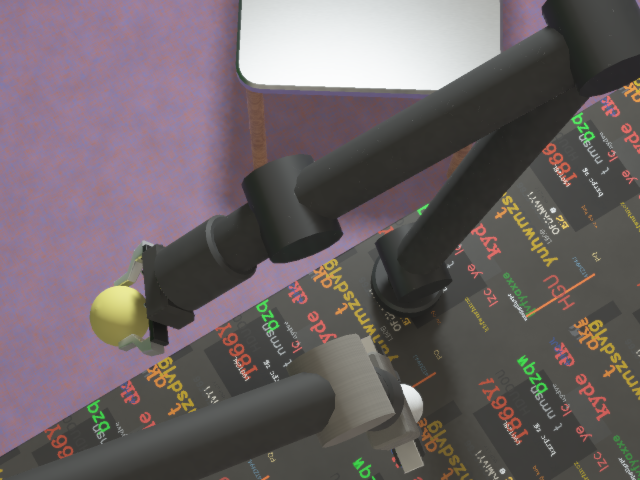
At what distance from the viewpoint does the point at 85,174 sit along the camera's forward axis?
2563mm

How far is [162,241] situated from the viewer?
252.7 centimetres

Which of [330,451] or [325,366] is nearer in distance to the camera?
[325,366]

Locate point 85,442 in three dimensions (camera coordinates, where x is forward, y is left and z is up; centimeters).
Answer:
(150.0, 26.9, -23.3)

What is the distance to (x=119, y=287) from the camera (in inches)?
47.84

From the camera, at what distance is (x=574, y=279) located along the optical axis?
5.130 feet

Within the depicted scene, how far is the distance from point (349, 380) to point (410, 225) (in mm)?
565

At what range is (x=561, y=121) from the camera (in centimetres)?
106.6

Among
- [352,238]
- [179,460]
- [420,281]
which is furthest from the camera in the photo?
[352,238]

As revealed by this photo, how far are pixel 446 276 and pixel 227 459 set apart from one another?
632mm

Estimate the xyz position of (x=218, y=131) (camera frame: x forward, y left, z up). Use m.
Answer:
(2.592, 0.201, 0.215)

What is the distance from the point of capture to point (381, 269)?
1527 mm

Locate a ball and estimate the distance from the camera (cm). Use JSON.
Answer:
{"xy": [118, 314], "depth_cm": 119.5}

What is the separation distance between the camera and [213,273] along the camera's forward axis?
112.6 cm

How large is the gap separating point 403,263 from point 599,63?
51.9cm

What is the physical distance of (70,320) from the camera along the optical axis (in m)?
2.481

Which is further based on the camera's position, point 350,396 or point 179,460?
point 350,396

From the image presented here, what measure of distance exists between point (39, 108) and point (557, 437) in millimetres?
1455
